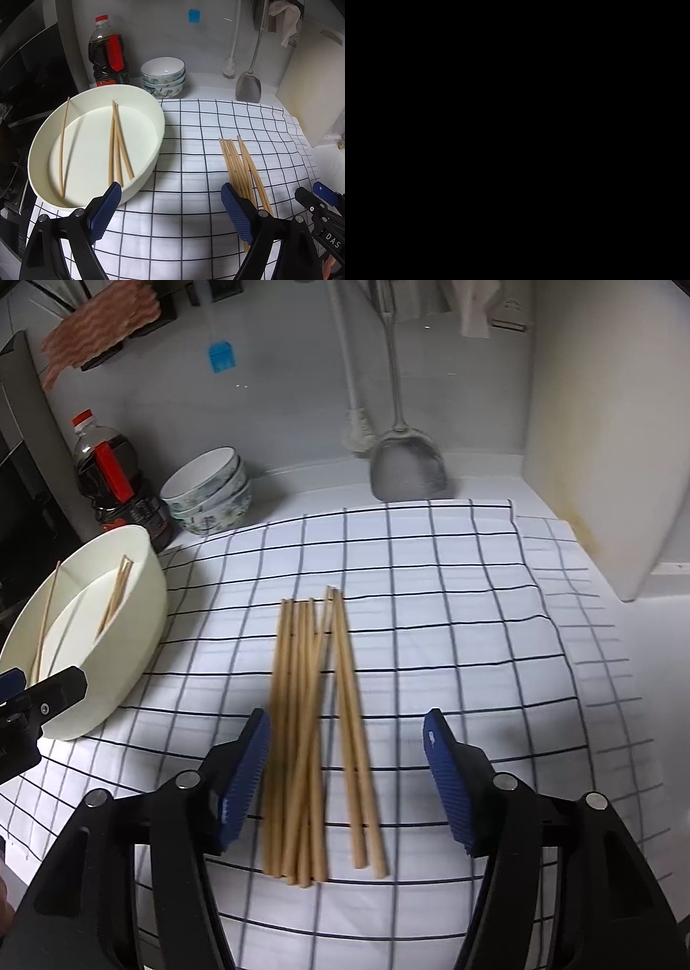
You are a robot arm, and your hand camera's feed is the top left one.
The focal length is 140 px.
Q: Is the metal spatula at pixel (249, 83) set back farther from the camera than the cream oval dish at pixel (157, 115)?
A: Yes.
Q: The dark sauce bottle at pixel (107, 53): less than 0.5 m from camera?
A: Yes.
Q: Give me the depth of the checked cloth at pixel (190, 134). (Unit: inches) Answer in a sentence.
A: The estimated depth of the checked cloth at pixel (190, 134) from the camera is 12.4 in.
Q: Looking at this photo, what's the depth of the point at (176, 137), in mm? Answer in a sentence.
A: The point at (176, 137) is at a depth of 307 mm.
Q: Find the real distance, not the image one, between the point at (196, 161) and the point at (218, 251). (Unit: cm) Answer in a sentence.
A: A string stretched from the point at (196, 161) to the point at (218, 251) would measure 17.2 cm.
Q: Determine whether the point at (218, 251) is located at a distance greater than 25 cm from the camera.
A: No.
